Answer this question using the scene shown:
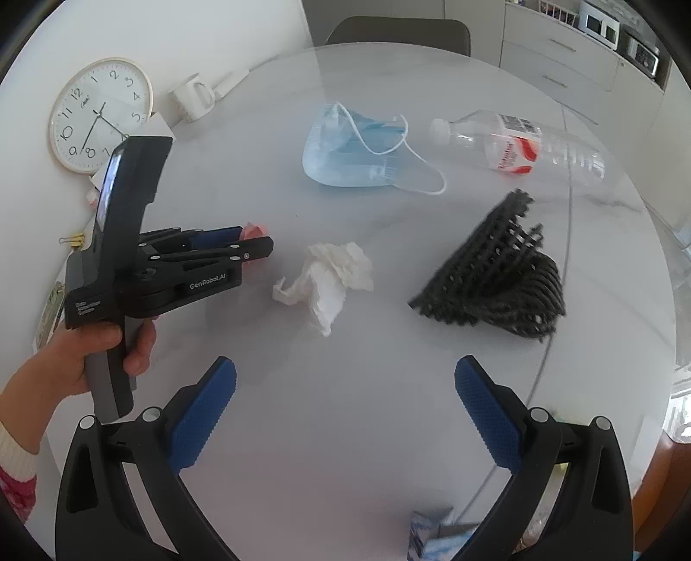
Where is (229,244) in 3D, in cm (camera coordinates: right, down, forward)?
(-8.8, -3.1, 18.8)

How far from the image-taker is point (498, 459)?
2.49 inches

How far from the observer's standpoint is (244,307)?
0.223m

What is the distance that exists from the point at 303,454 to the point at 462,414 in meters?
0.120

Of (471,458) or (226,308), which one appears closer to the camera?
(471,458)

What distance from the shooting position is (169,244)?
0.186 metres

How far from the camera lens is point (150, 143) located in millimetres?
96

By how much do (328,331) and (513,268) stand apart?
131 mm

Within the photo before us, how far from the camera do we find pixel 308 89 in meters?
0.400

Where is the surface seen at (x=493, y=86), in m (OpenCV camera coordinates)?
(0.294, -0.394, 0.351)

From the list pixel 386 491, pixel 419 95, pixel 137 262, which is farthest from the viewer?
pixel 419 95

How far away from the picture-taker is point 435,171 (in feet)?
0.842

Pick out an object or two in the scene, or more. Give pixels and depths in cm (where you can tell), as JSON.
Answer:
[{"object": "clear plastic bottle", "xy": [518, 146]}, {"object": "crumpled white tissue", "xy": [328, 276], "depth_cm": 19.2}, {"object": "blue face mask", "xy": [345, 151], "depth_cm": 23.5}, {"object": "wall clock", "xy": [99, 115]}, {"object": "white mug", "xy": [194, 97], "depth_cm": 39.5}, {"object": "blue packet", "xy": [432, 535]}]

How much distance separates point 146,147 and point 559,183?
401 millimetres

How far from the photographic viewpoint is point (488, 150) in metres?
0.231

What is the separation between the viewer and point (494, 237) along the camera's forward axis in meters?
0.159

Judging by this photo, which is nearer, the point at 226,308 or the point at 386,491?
the point at 386,491

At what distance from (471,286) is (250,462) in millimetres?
210
